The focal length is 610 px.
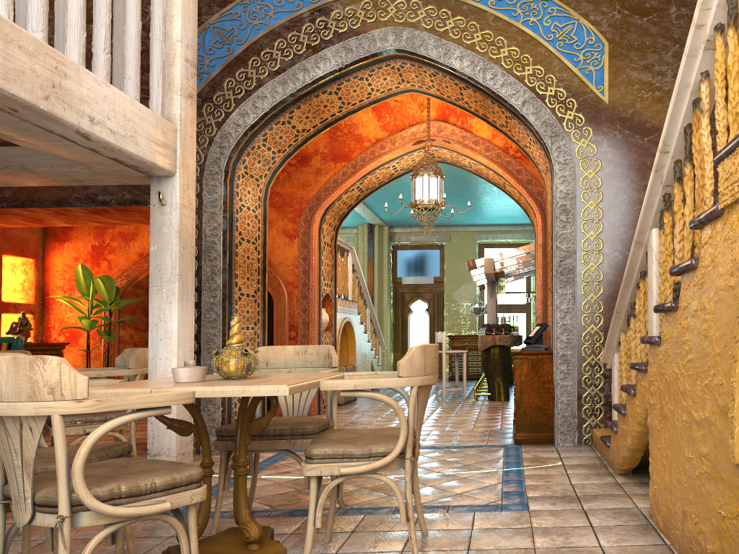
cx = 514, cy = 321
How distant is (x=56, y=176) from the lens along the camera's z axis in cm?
457

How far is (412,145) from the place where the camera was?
32.5 feet

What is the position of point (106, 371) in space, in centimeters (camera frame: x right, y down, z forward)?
(-317, 39, 475)

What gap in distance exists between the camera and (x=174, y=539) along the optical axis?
3771 mm

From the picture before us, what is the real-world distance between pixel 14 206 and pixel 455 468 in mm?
5713

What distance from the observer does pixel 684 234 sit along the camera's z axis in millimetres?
3441

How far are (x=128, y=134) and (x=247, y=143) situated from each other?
9.70 ft

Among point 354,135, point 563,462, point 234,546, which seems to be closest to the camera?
point 234,546

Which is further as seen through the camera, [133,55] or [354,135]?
[354,135]

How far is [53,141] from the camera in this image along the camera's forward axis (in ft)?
12.4

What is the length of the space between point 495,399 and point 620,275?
525 centimetres

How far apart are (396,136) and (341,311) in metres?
3.39

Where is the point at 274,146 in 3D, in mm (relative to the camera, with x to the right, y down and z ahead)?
(-2958, -2094, 7386)

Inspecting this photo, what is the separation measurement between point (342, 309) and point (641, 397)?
825cm

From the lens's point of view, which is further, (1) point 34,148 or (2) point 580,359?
(2) point 580,359

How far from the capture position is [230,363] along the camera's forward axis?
320 cm

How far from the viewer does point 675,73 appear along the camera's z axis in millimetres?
6870

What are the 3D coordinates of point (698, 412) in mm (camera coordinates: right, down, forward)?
(887, 443, 2983)

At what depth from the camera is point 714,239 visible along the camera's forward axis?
276 centimetres

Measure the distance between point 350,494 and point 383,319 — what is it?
42.3 feet

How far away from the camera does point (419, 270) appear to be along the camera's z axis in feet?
58.8

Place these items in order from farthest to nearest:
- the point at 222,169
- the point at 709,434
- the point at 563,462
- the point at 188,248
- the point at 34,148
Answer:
the point at 222,169, the point at 563,462, the point at 188,248, the point at 34,148, the point at 709,434

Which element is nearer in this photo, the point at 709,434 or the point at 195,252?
the point at 709,434
